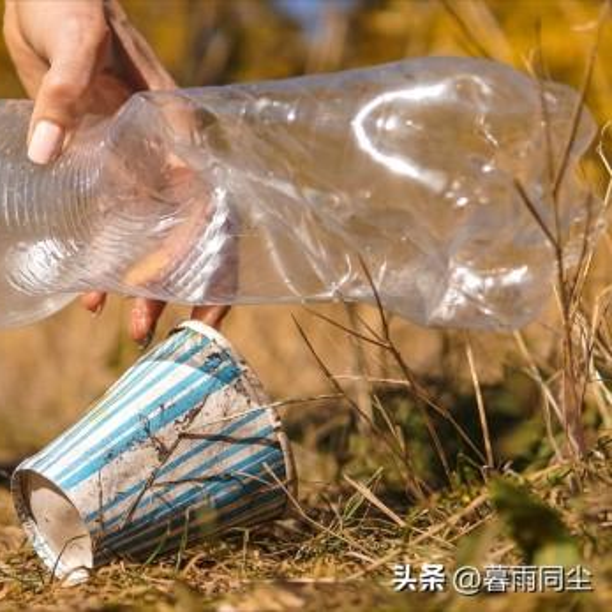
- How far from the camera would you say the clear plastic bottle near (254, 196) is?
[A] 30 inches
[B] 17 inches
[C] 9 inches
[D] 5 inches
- [A] 30 inches
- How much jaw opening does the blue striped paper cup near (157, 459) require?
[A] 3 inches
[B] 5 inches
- [A] 3 inches
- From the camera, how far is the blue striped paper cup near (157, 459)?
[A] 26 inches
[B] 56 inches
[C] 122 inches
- [A] 26 inches
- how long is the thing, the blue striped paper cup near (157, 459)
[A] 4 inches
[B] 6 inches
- [A] 4 inches
